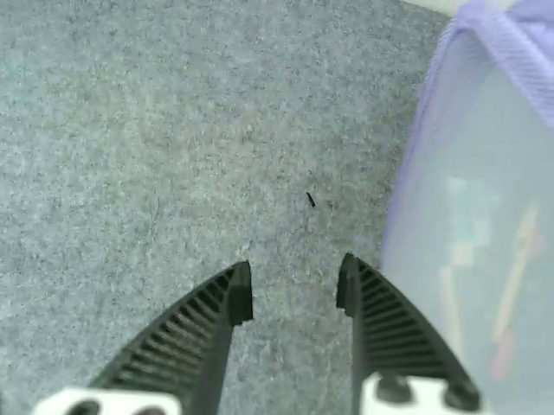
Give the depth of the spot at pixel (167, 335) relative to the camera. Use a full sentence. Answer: The camera sees the spot at pixel (167, 335) at a depth of 9.8 cm.
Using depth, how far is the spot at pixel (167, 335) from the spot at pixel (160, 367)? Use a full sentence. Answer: Taking depth into account, the spot at pixel (167, 335) and the spot at pixel (160, 367) are 1.0 cm apart.
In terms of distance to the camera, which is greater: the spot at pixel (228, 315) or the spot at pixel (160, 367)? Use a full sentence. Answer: Between the spot at pixel (228, 315) and the spot at pixel (160, 367), the greater distance from the camera belongs to the spot at pixel (228, 315).
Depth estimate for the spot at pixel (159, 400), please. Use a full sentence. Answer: The camera's distance to the spot at pixel (159, 400) comes out to 7.3 cm.
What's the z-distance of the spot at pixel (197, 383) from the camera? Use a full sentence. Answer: The spot at pixel (197, 383) appears at a camera distance of 8.3 cm.
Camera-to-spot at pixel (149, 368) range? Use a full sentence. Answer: The range from the camera to the spot at pixel (149, 368) is 8.6 cm.
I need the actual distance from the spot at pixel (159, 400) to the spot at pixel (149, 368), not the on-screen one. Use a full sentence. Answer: The actual distance between the spot at pixel (159, 400) and the spot at pixel (149, 368) is close to 1.4 cm.
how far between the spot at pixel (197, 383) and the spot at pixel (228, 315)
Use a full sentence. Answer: The Euclidean distance from the spot at pixel (197, 383) to the spot at pixel (228, 315) measures 3.3 cm.
